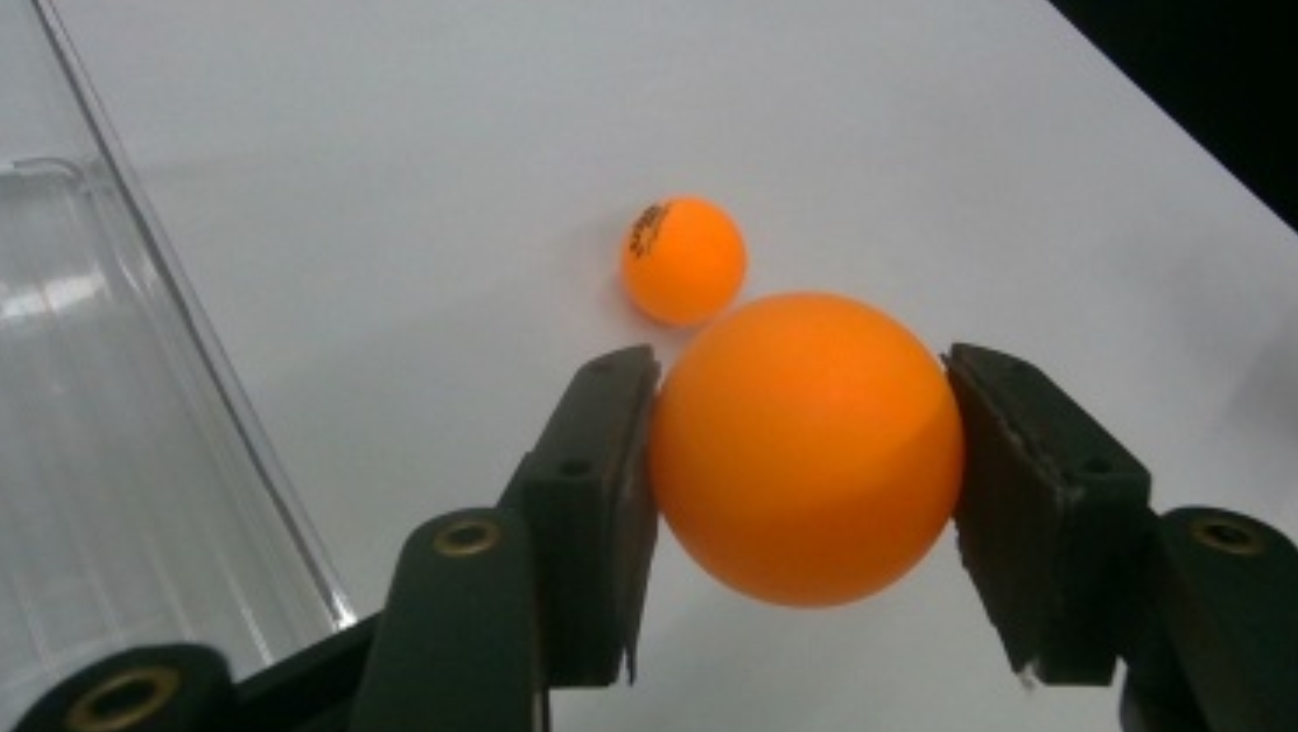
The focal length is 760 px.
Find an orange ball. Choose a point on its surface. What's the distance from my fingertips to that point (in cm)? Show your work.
Where the fingertips would meet: at (792, 411), depth ≈ 11.4 cm
Orange ball: at (806, 436), depth ≈ 7.9 cm
Ahead = object depth - fingertip depth = 7.9 - 11.4 = -3.5 cm
Right of the fingertips ≈ -0.1 cm
Down from the fingertips ≈ 0.0 cm
Distance = √(ahead² + right² + down²) = √((-3.5)² + (-0.1)² + 0.0²) = 3.5 cm
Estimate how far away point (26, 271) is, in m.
0.184
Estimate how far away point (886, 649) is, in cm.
22.1
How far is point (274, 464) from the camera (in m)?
0.183
